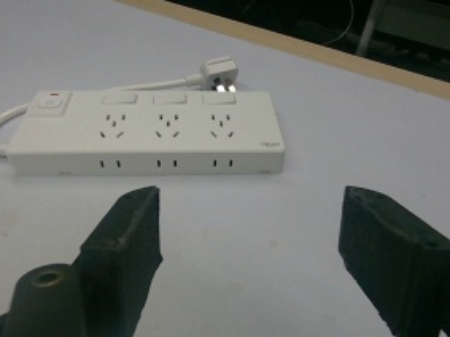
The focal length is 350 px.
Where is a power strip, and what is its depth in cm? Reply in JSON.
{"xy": [91, 132], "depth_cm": 27.4}
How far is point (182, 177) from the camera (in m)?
0.277
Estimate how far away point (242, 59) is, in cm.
41.9
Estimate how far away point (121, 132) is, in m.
0.276
